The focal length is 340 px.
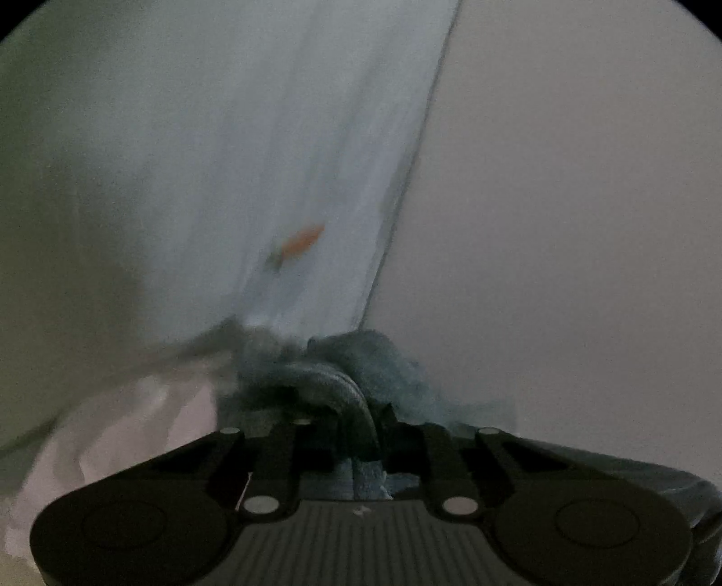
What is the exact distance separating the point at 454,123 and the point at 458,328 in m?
0.211

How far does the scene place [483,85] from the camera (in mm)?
245

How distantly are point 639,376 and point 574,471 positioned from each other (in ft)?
0.859

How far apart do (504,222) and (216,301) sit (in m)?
0.266

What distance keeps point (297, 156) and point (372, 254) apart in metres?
0.144

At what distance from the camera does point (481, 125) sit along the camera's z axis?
0.859ft

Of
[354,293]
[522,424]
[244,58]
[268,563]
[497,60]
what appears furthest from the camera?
[354,293]

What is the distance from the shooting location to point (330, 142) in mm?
254

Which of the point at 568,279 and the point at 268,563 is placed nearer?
the point at 268,563

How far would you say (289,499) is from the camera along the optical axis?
6.2 cm

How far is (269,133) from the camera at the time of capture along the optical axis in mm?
213

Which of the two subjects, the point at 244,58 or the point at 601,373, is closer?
the point at 244,58

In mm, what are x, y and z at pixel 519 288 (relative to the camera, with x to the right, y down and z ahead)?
(147, -37, 290)

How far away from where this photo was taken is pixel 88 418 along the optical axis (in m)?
0.211

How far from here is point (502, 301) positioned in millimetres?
303

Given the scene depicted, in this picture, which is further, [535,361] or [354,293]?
[354,293]

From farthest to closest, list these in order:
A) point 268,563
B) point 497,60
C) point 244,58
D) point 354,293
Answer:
point 354,293 → point 497,60 → point 244,58 → point 268,563

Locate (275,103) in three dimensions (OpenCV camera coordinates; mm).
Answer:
(-64, -166, 201)

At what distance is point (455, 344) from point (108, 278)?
1.059 ft

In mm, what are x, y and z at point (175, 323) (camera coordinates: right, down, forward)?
(-153, -3, 246)

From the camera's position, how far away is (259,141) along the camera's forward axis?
0.211m

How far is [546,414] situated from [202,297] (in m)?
0.342

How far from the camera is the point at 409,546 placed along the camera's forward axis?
49 millimetres
